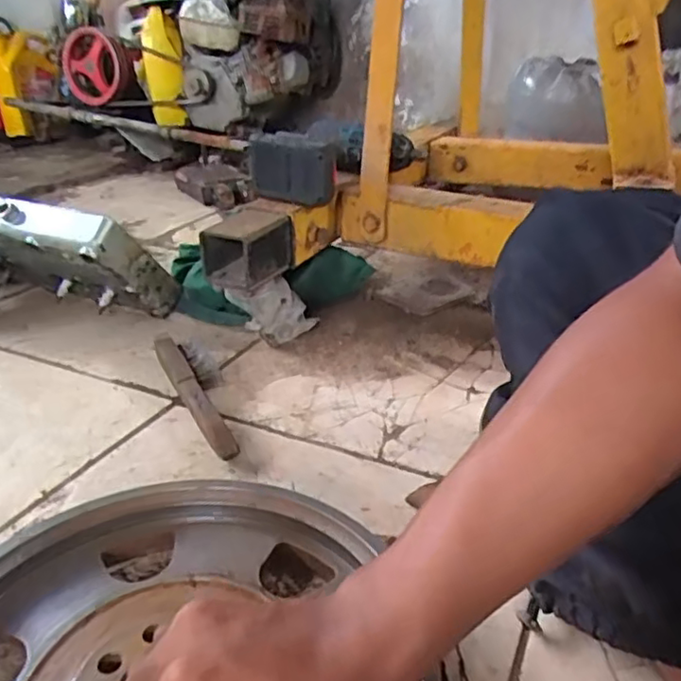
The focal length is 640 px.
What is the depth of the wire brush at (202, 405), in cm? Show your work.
Edges: (158, 337), (231, 459)
Physical size parallel to the image plane: about 15.1 cm
Apparent size = sqrt((231 - 158)^2 + (459 - 337)^2) = 142 px
Depth = focal length * physical size / apparent size = 640 * 15.1 / 142 = 68.1 cm
